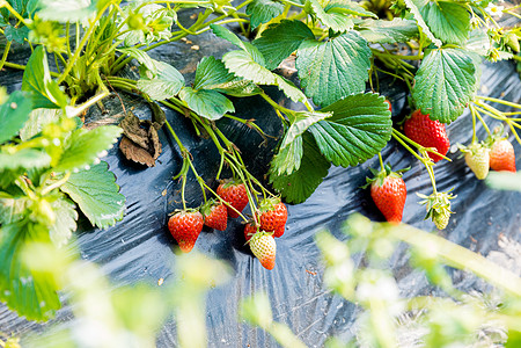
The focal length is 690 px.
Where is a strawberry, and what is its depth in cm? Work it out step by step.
Pixel: (388, 193)
Endpoints: (383, 168), (396, 222)
Span in the image = sqrt((396 - 383)**2 + (222 - 168)**2) = 56 px
Real span ~ 4.7 cm
Depth = focal length * real span / span in the image = 690 * 4.7 / 56 = 57.9 cm
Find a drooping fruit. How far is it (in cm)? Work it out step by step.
Pixel: (427, 133)
Endpoints: (410, 117), (447, 151)
Span in the image = sqrt((447 - 410)**2 + (151 - 117)**2) = 50 px
Real span ~ 4.4 cm
Depth = focal length * real span / span in the image = 690 * 4.4 / 50 = 60.7 cm
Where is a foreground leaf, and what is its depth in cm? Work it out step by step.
Pixel: (353, 129)
Endpoints: (322, 152), (388, 104)
Span in the image = sqrt((388 - 322)**2 + (152 - 104)**2) = 82 px
Real span ~ 6.2 cm
Depth = focal length * real span / span in the image = 690 * 6.2 / 82 = 52.2 cm
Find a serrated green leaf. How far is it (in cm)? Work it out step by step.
Pixel: (259, 74)
Endpoints: (225, 55), (306, 99)
Span in the image = sqrt((306 - 225)**2 + (99 - 55)**2) = 92 px
Real span ~ 6.6 cm
Depth = focal length * real span / span in the image = 690 * 6.6 / 92 = 49.5 cm
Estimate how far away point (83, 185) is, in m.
0.457
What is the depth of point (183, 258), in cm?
52.2
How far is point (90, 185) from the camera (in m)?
0.459
